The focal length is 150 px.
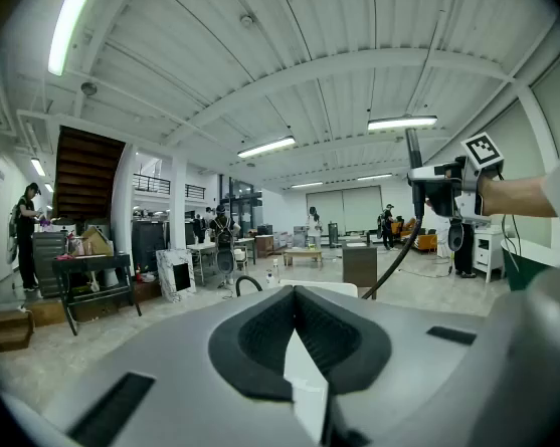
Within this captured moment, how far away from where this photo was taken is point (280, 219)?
560.3cm

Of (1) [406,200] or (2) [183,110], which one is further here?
(1) [406,200]

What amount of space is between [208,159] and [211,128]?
1.19 meters

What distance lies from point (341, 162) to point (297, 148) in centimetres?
170.4

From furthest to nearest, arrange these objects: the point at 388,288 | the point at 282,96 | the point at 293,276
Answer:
the point at 293,276
the point at 388,288
the point at 282,96

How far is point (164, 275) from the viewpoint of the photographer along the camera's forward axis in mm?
2058

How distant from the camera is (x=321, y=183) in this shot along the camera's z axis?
4893 mm

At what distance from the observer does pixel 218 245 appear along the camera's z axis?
2650 mm

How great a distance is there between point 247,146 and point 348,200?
3.73 metres

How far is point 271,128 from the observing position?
2.40m

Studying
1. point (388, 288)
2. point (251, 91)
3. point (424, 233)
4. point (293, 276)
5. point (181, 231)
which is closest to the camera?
point (251, 91)

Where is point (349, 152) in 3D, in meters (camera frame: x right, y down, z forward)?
(1.750, -1.808, 3.382)

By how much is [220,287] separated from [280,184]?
11.801ft

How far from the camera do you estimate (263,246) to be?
520.2 centimetres

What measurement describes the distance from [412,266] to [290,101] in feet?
12.75

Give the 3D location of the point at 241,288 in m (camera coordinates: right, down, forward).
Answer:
(-0.703, 1.198, 2.657)

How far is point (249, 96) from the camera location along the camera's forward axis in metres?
1.47

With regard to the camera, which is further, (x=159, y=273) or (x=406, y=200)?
(x=406, y=200)

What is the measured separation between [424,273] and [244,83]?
13.771 ft

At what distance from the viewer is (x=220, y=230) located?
8.770ft

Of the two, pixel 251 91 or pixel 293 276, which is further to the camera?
pixel 293 276

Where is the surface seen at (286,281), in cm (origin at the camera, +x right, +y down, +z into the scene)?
(5.6, 57.8, 145.7)

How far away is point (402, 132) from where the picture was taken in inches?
86.66
